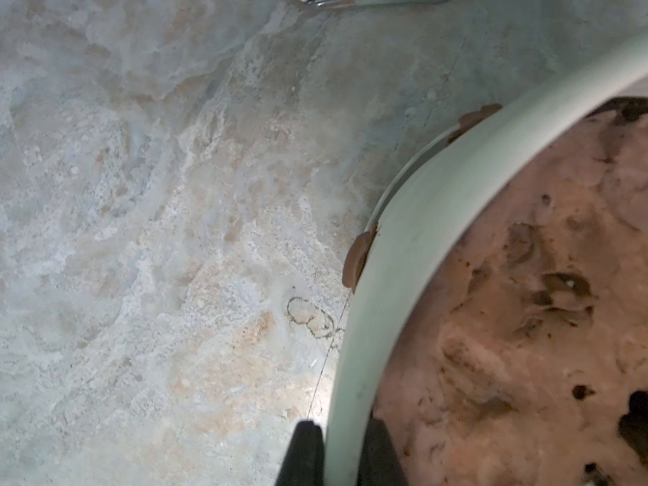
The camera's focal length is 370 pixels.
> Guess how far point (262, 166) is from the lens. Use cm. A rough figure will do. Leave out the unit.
24
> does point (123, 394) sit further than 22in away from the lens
No
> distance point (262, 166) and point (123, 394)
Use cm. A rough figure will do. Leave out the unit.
18
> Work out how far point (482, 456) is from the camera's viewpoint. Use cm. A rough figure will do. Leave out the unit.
11
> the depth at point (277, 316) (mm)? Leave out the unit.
253
